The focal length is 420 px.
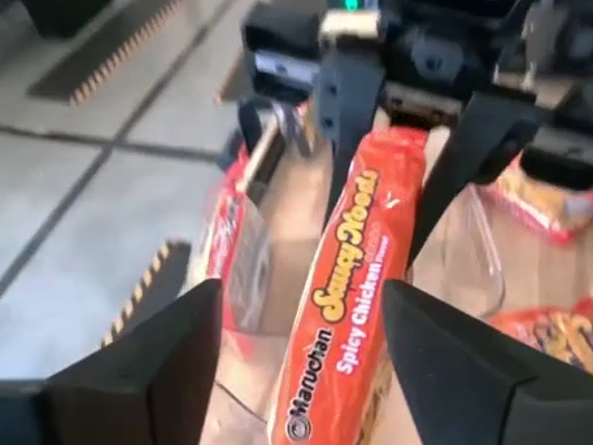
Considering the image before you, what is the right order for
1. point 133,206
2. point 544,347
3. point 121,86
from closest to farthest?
1. point 544,347
2. point 133,206
3. point 121,86

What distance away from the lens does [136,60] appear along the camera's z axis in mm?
2580

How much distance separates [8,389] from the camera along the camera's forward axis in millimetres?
33

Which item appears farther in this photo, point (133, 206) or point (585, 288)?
point (133, 206)

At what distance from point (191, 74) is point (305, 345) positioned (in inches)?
98.21

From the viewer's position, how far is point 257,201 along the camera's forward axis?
1.799 feet

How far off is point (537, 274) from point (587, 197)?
0.327 feet

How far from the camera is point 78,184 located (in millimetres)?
1899

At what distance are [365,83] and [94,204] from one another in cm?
186.1

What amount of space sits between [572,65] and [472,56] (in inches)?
21.19

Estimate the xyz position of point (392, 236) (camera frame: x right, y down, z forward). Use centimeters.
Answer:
(3.2, 0.5, 14.4)

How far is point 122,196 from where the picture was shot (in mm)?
1807

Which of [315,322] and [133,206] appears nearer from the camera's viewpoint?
[315,322]

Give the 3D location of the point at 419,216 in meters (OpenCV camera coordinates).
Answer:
(0.048, -0.003, 0.166)

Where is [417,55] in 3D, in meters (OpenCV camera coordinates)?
(0.053, -0.074, 0.190)

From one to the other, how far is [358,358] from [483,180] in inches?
4.81

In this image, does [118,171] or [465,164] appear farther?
[118,171]

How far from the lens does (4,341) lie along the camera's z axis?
4.648 feet

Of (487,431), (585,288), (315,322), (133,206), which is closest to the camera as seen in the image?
(487,431)

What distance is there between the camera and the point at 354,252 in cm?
14.3

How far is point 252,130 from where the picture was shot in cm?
65.9

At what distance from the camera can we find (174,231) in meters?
1.628

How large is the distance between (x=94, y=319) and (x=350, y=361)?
151.7 centimetres
